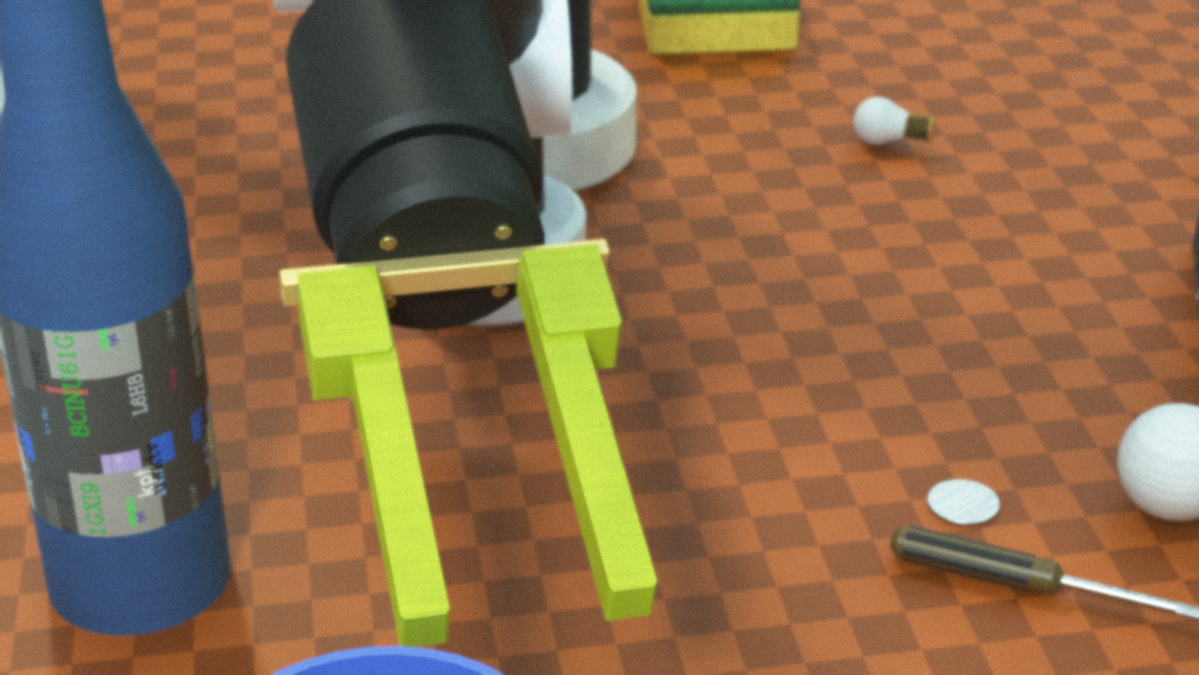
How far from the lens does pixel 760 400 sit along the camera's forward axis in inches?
30.23

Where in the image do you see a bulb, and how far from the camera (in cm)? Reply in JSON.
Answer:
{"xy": [890, 123], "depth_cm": 92.7}

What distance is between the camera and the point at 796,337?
804mm

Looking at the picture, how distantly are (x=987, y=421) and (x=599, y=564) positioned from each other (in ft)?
0.862

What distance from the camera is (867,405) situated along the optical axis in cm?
76.5

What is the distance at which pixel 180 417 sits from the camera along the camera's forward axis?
0.628 m

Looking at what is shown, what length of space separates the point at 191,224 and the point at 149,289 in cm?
28.7

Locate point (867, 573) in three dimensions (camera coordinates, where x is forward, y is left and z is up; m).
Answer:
(0.682, -0.089, -0.078)

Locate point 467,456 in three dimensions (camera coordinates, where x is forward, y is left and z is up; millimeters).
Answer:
(739, 47, -43)

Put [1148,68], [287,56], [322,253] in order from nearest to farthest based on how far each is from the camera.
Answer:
[287,56], [322,253], [1148,68]

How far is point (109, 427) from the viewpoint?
615 millimetres

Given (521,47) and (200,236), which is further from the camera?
(200,236)

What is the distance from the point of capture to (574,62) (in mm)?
892

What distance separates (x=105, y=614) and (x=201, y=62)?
0.430 m

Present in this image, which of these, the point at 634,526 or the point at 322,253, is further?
the point at 322,253

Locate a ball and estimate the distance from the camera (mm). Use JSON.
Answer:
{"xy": [1163, 462], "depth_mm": 683}

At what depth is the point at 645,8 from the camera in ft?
3.389

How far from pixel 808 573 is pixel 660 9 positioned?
15.96 inches

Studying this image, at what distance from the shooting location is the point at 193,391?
0.631 m
